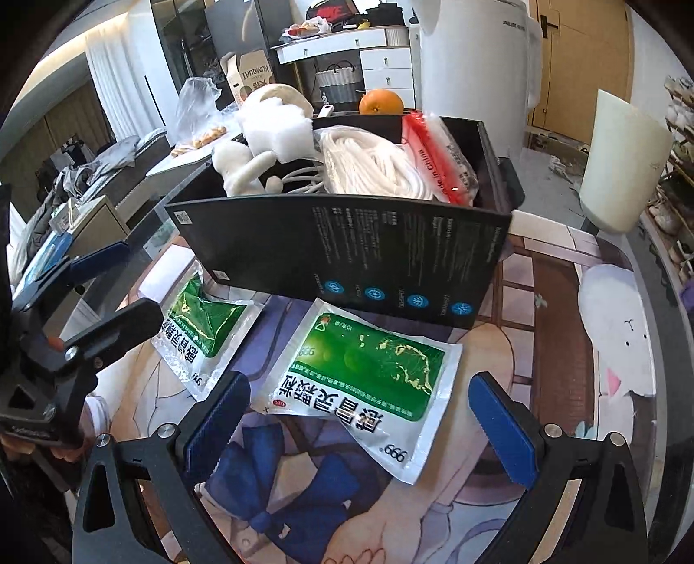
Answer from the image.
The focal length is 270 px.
What depth does the camera see the orange located at (380,102) at? Report lengths in inches.
roughly 11.5 inches

How much distance separates the camera from the spot at pixel (263,491)? Report lengths in inches.
roughly 3.7 inches

Report the depth value at the spot at pixel (480,315). Report lengths in inches.
roughly 5.3 inches

How do the spot at pixel (145,211) and the spot at pixel (436,326) compare, which is closer to the camera?
the spot at pixel (436,326)

Straight-line distance, the orange located at (380,102) to the spot at pixel (436,326)? Report lengths in inches.
roughly 12.8 inches

So how far away from us is the spot at pixel (276,424) in this picture? Report lengths in inches.
roughly 4.5 inches

I need to know which is nearer the camera, the spot at pixel (504,116) or the spot at pixel (537,355).
the spot at pixel (537,355)

